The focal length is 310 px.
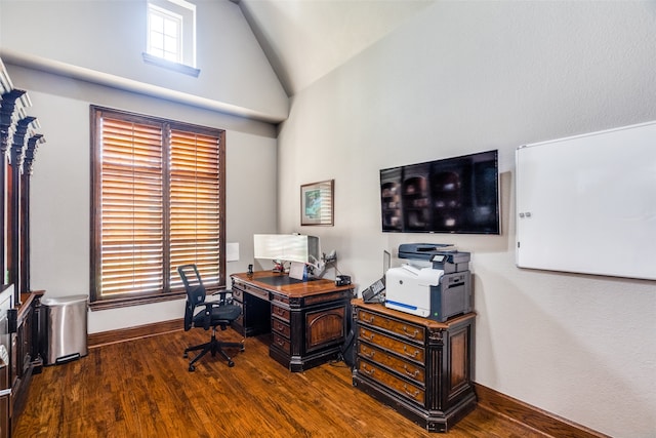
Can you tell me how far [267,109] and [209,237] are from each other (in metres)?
2.07

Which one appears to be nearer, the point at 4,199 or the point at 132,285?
the point at 4,199

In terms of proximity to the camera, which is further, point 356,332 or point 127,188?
point 127,188

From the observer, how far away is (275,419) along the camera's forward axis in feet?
7.59

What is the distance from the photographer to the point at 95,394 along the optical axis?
2648mm

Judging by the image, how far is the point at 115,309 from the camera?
3805mm

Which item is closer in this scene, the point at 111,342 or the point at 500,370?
the point at 500,370

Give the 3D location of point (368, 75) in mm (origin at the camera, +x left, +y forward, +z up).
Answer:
(-449, 3445, 1591)

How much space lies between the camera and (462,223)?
2539mm

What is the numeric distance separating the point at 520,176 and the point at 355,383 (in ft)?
7.04

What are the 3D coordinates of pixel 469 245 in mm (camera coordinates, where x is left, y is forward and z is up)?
(-1173, 2568, -220)

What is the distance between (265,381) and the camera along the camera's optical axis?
9.41 feet

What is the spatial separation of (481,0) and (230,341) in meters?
4.29

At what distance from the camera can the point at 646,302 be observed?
69.9 inches

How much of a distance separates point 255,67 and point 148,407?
14.0 feet

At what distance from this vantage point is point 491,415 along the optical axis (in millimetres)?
2354

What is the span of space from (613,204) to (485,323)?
1.20 m

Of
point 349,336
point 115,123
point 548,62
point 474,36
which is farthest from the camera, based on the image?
point 115,123

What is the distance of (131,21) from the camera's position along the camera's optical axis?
362 cm

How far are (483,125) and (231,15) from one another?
12.4 feet

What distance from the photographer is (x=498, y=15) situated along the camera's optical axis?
2.38 meters

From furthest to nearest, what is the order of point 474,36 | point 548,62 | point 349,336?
point 349,336, point 474,36, point 548,62

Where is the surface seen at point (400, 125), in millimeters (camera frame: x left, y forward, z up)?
(-726, 3121, 937)
